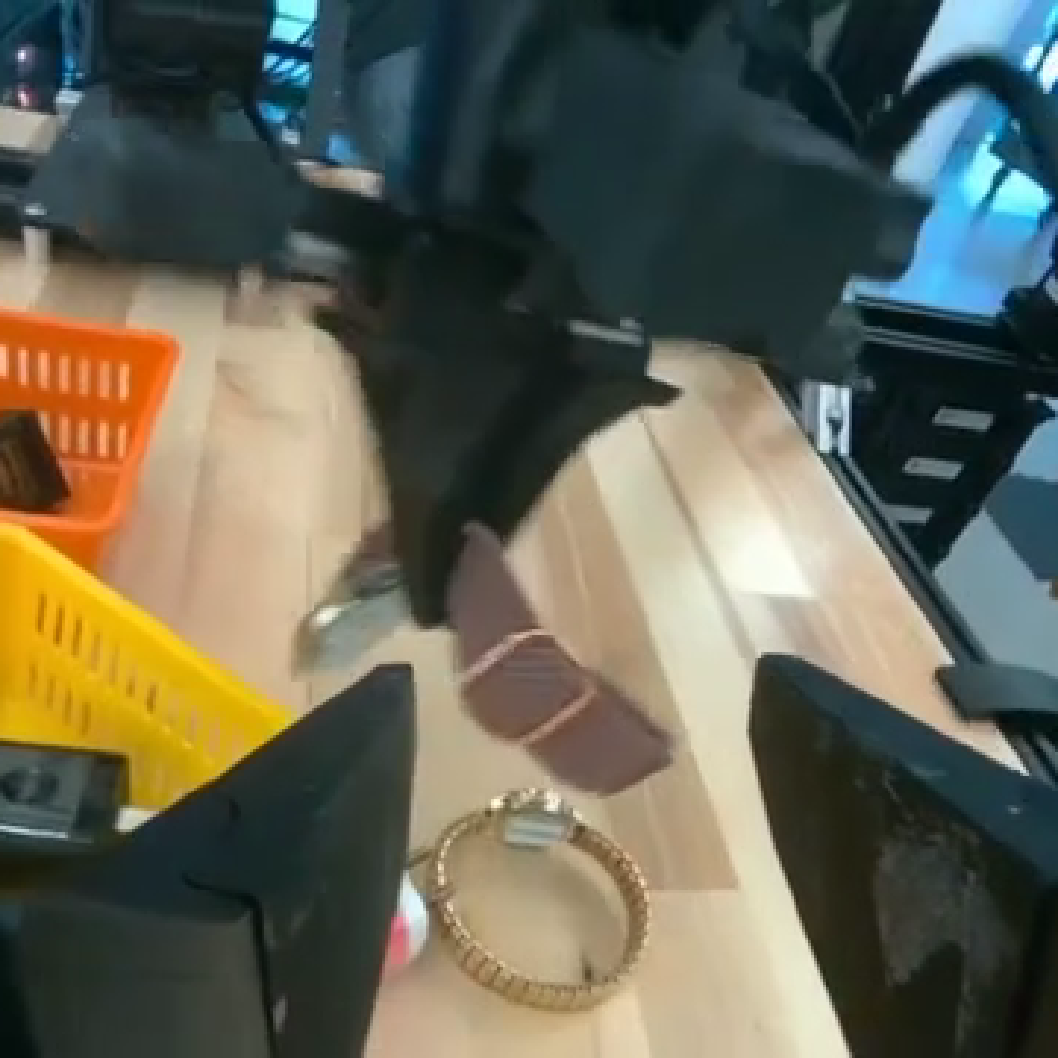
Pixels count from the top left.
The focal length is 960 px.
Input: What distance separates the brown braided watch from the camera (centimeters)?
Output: approximately 28.0 centimetres
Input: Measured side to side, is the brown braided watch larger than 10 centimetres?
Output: no
